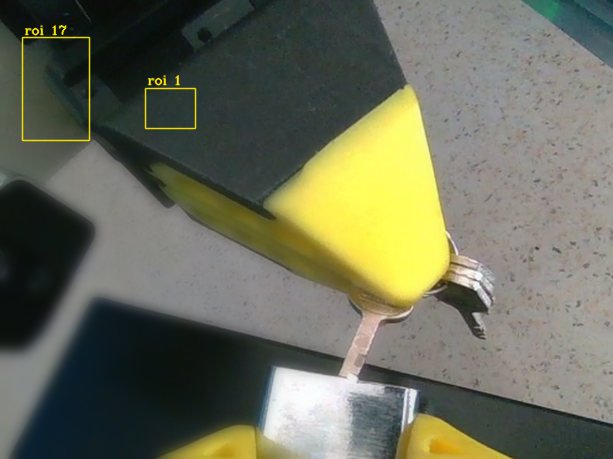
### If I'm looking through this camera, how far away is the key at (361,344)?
Maybe 0.097 m.

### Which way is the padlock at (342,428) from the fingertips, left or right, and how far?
About 0.002 m right.

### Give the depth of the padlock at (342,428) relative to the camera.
The depth is 0.086 m.

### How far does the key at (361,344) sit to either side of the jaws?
Approximately 0.006 m right.

